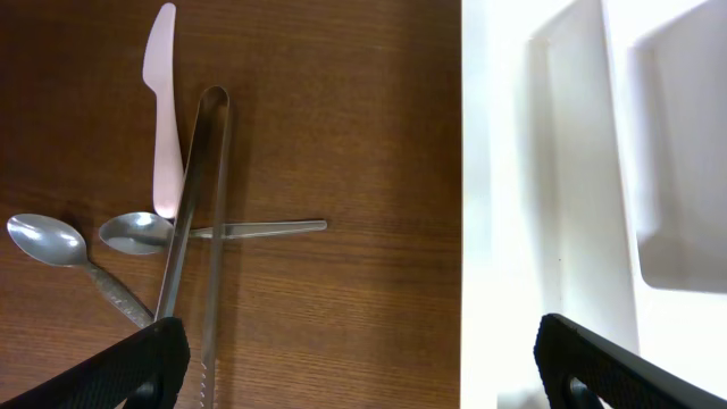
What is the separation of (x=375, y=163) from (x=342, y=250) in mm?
65

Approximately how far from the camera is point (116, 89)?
27.0 centimetres

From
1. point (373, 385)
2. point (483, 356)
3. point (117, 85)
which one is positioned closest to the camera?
point (483, 356)

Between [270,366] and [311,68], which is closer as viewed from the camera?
[270,366]

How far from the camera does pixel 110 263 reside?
23.8 cm

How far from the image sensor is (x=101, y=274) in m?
0.23

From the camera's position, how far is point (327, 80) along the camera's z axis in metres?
0.27

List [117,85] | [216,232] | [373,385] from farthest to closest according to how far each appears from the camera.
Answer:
[117,85] → [216,232] → [373,385]

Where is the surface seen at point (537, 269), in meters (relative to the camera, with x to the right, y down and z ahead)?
(0.113, 0.042, 0.240)

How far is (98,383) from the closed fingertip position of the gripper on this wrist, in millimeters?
56

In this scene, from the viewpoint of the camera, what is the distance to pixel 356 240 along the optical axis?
0.24 metres

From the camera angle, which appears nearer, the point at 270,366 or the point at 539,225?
the point at 270,366

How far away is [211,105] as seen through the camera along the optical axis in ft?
0.88

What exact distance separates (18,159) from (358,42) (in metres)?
0.26

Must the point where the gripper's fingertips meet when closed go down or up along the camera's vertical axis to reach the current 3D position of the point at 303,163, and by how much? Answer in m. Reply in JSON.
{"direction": "up", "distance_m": 0.063}

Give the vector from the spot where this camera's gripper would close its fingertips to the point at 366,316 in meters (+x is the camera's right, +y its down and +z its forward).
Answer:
(0.002, 0.036, 0.137)

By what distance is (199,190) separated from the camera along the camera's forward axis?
0.824 ft

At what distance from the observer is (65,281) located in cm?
23.5

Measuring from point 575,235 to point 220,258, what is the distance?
0.23m

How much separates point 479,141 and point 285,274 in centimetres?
14.5

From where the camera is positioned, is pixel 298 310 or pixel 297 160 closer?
pixel 298 310

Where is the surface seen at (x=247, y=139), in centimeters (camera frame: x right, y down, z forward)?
(-8.4, -4.7, 26.1)

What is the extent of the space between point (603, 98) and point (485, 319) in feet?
0.51

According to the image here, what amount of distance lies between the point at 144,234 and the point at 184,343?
0.537 ft

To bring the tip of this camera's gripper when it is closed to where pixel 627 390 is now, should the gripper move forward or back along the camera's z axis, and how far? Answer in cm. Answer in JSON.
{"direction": "back", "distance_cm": 3.1}

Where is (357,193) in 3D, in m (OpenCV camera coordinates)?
(-0.005, -0.008, 0.252)

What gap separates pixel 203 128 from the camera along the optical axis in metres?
0.26
